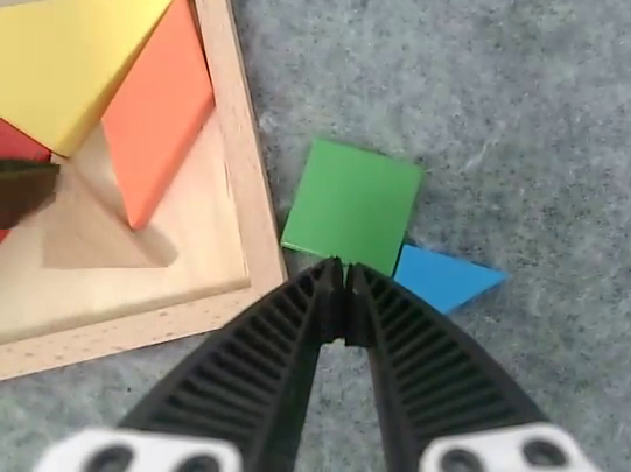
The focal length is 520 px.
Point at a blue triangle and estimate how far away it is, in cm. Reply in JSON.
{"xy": [446, 275], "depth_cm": 16.1}
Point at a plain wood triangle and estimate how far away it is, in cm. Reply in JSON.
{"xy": [106, 242], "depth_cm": 16.1}
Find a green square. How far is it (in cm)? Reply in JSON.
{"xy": [351, 208], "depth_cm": 16.2}
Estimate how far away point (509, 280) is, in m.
0.170
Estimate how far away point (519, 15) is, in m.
0.184
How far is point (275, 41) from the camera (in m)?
0.178
